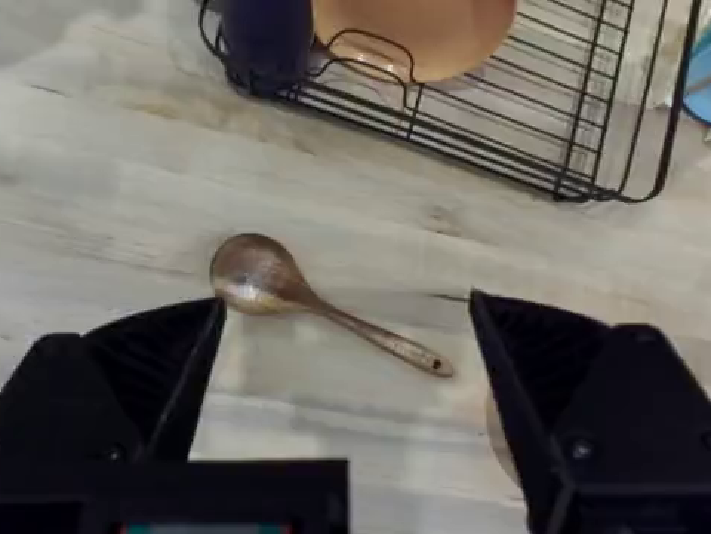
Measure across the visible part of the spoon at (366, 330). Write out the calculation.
True size ≈ 23.9 cm
Edges: (215, 255), (453, 374)
Apparent size = √((453 - 215)² + (374 - 255)²) = 266 px
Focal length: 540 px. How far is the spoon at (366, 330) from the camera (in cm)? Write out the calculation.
Depth = focal length · true size / apparent size = 540 · 23.9 / 266 = 48.5 cm
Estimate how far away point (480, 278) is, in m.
0.522
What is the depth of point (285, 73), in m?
0.450
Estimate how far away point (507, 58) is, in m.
0.550
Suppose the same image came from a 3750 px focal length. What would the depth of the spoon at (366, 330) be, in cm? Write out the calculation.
Depth = focal length · true size / apparent size = 3750 · 23.9 / 266 = 336.9 cm
